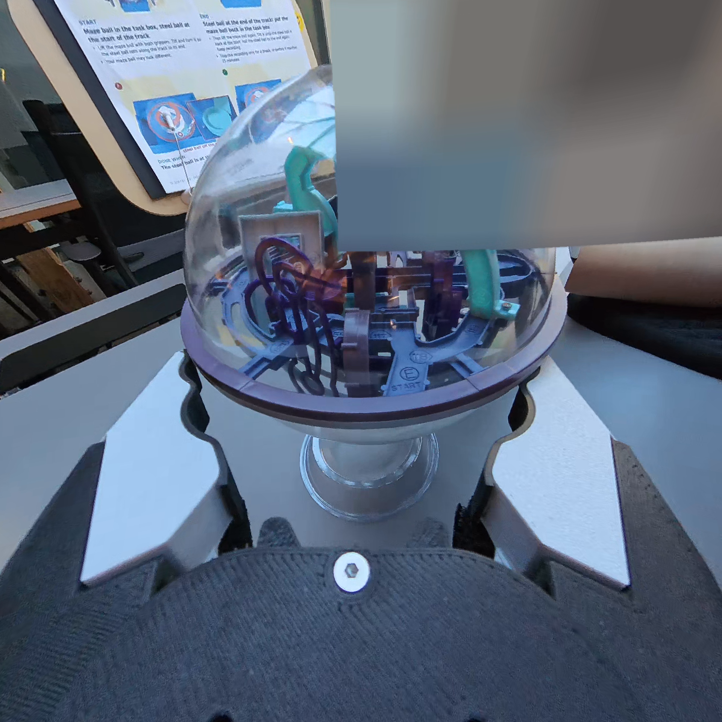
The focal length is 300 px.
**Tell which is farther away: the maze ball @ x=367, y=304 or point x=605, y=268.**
Point x=605, y=268

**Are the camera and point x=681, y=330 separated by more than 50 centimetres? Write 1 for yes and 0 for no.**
0

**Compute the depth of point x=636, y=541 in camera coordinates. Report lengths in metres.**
0.058 metres

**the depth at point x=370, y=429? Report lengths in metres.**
0.098 metres

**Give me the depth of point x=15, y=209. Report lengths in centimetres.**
117.6 centimetres

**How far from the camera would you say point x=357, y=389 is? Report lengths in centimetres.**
9.5 centimetres

